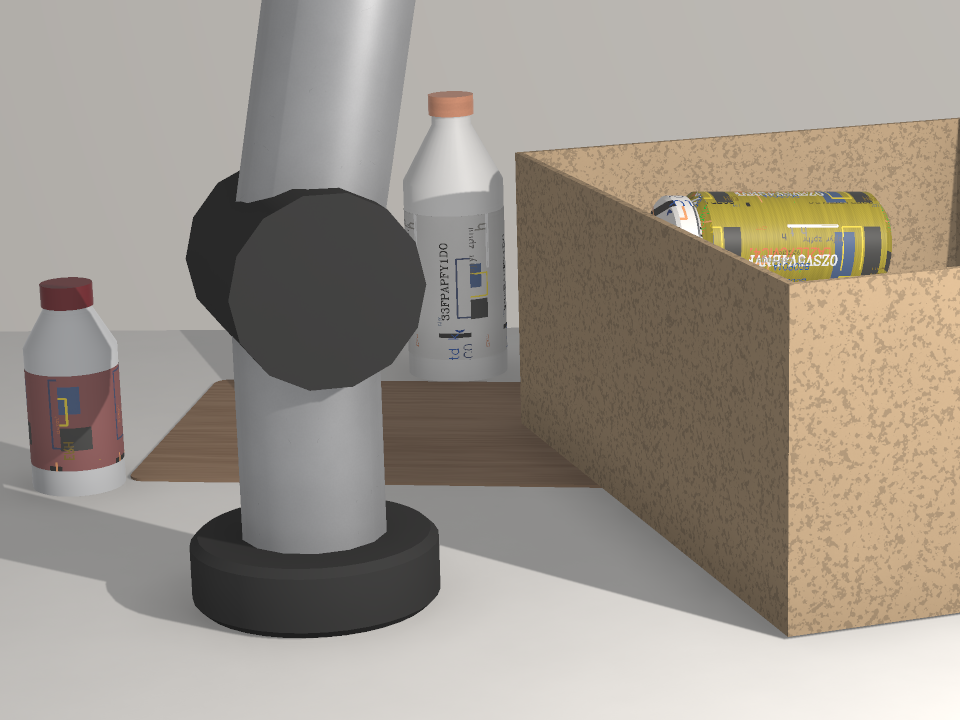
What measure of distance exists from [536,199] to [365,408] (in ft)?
1.005

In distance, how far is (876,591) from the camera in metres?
1.170

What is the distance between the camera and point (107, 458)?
4.646 feet

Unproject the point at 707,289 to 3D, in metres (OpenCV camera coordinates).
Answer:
(0.112, -0.035, 1.214)

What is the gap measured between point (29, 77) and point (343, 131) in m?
3.448

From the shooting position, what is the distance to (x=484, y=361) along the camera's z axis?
5.383 feet

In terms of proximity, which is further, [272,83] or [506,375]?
[506,375]

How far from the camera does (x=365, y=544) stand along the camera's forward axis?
1205mm

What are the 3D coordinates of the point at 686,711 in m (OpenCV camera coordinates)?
(0.091, 0.154, 1.081)

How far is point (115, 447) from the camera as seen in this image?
1.421 metres

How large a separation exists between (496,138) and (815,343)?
3.075 metres

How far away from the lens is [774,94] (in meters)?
3.983

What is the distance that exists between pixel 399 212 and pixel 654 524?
2989 mm

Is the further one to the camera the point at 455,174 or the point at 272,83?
the point at 455,174

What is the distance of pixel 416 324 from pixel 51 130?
3.440m

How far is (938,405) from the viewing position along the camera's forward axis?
3.794ft

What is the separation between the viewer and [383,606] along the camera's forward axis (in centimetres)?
118.5

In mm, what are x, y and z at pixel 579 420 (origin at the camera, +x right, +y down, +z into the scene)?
(57, 35, 1423)

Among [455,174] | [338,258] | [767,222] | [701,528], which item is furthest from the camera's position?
[455,174]

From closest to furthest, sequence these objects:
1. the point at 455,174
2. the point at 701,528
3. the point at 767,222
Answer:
the point at 701,528
the point at 767,222
the point at 455,174

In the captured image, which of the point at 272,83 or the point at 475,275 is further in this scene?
the point at 475,275

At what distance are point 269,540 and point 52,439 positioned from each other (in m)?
0.254

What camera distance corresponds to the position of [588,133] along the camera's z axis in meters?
4.117
